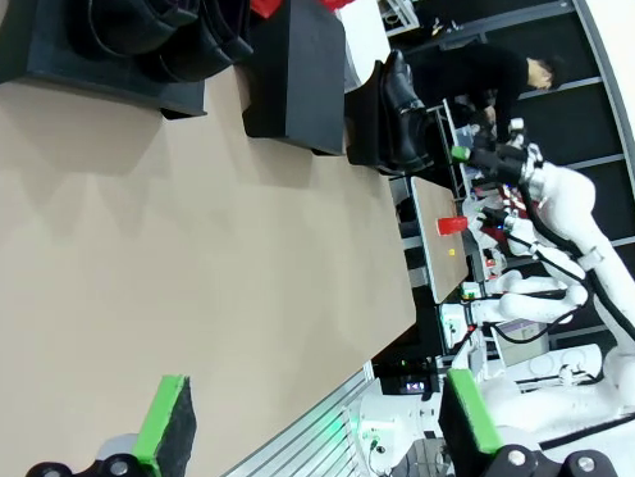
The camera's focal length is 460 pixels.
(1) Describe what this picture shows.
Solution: A robot gripper with green-edged fingers is over a beige tabletop holding black shoes and dark boxes, with white robot arms and a person in dark clothes in the background.
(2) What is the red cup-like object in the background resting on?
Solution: A wooden-looking tabletop
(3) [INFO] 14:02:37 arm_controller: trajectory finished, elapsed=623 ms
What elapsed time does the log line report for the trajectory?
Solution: 623 ms
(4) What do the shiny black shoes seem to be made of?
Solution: They seem to be made of leather or something similar.
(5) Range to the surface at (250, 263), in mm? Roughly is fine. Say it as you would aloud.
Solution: six hundred forty-five millimetres
